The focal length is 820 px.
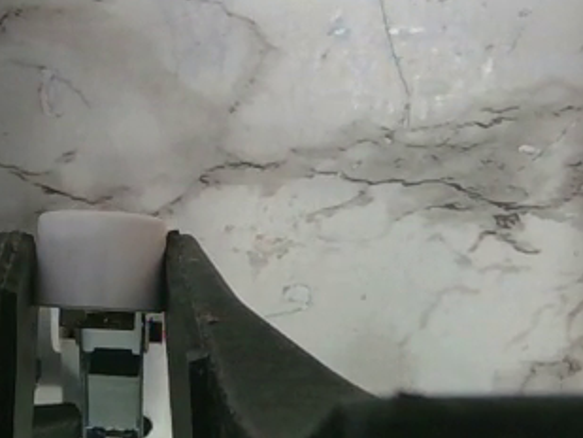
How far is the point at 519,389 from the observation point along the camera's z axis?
229 millimetres

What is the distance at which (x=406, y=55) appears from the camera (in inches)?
7.28

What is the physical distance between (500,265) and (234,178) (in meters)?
0.07

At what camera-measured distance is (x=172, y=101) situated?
18.4 cm

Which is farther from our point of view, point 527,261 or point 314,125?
point 527,261

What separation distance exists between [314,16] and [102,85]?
1.94 inches

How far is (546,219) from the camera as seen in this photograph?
0.678ft

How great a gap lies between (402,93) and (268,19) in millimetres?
35

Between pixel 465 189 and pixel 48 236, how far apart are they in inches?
4.24

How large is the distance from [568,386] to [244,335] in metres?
0.15

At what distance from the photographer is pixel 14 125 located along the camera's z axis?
0.18m

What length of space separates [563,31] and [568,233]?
49 millimetres

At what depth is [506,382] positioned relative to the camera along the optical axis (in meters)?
0.23

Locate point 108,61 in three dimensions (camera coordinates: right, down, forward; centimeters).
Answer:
(-4.1, -3.5, 17.8)

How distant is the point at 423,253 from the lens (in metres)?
0.21

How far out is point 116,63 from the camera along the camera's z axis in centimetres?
17.9

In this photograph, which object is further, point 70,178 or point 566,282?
point 566,282

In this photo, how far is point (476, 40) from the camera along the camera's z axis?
0.18 meters

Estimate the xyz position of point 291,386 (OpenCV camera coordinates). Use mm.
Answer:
(0, 16, 81)

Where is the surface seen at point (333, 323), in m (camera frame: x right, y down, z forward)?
(0.009, 0.026, 0.215)

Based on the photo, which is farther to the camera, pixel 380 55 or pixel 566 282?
pixel 566 282
